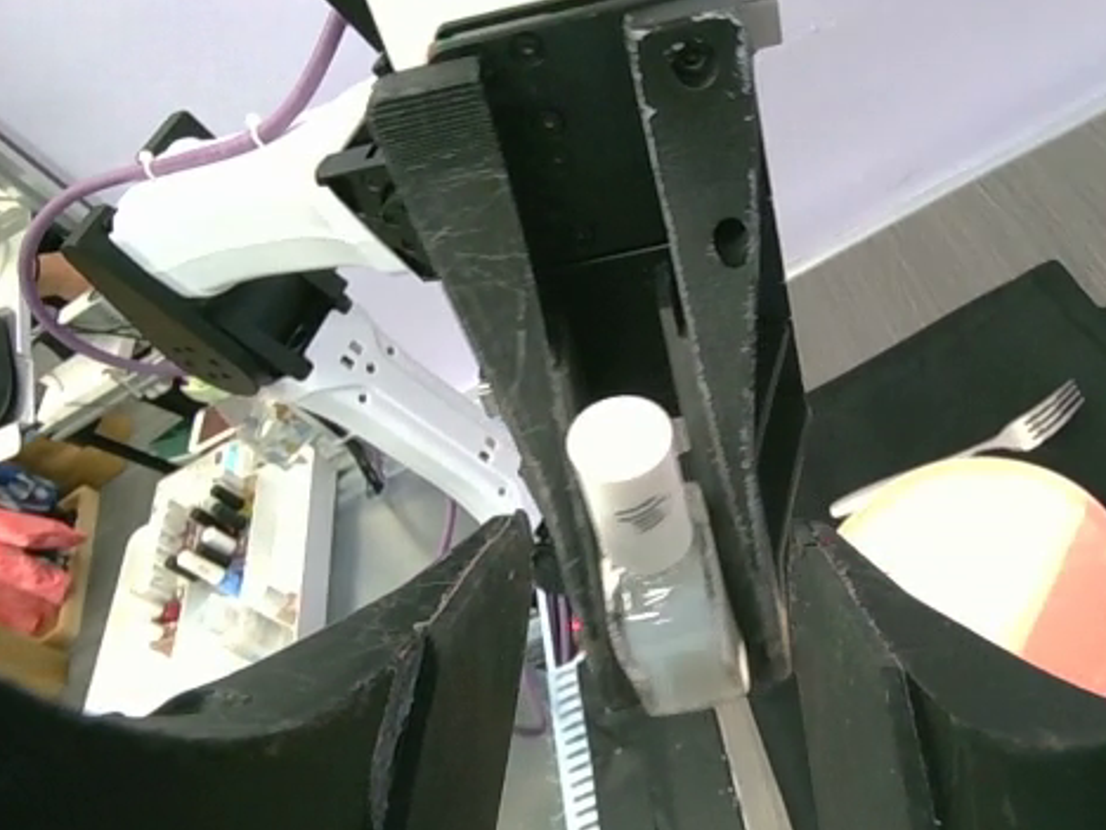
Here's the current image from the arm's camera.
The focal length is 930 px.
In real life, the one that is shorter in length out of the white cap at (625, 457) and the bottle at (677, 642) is the white cap.
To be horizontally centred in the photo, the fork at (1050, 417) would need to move left.
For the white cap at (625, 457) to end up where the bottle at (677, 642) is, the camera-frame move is 0.8 centimetres right, 3.3 centimetres down and 2.2 centimetres forward.
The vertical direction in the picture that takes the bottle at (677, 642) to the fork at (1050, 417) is up.
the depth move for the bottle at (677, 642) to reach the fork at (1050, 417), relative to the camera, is farther
